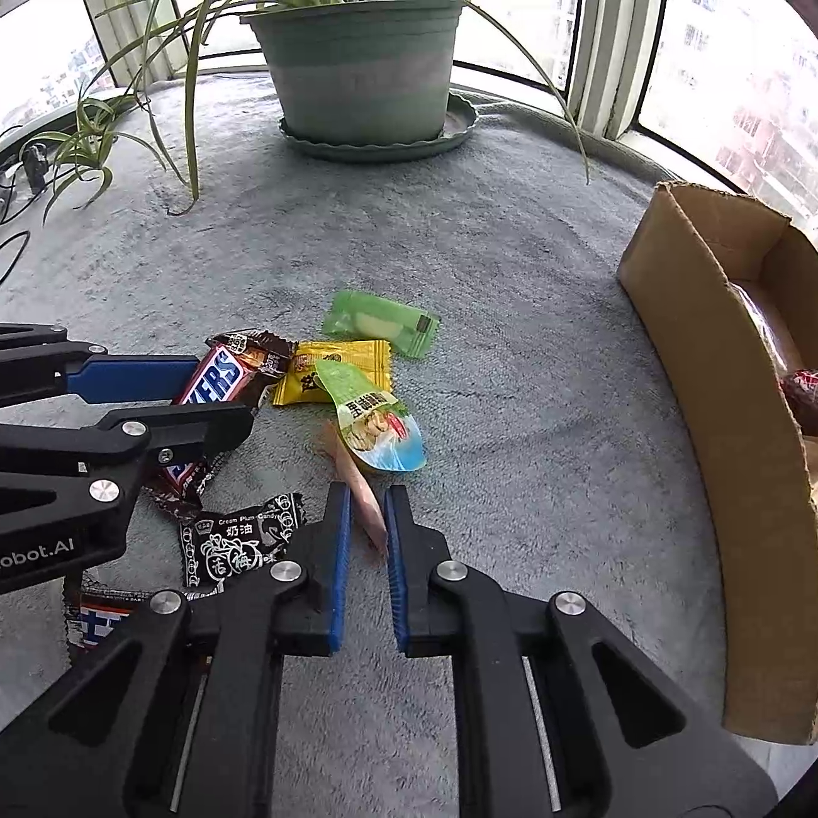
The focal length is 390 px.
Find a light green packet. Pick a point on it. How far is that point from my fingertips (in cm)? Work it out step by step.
Where the fingertips would meet: pixel (365, 504), depth ≈ 12.9 cm
Light green packet: pixel (379, 321), depth ≈ 16.1 cm
Forward = object depth - fingertip depth = 16.1 - 12.9 = 3.2 cm
Right of the fingertips ≈ 0.6 cm
Down from the fingertips ≈ -6.8 cm
Total distance = sqrt(forward^2 + right^2 + down^2) = sqrt(3.2^2 + 0.6^2 + (-6.8)^2) = 7.5 cm
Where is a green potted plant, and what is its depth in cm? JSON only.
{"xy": [360, 70], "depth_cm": 16.5}
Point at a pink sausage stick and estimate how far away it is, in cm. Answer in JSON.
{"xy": [364, 504], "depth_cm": 11.8}
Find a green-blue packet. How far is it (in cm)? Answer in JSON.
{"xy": [376, 422], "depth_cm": 12.7}
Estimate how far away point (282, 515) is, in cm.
12.6
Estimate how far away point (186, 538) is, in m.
0.126
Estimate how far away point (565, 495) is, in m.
0.125
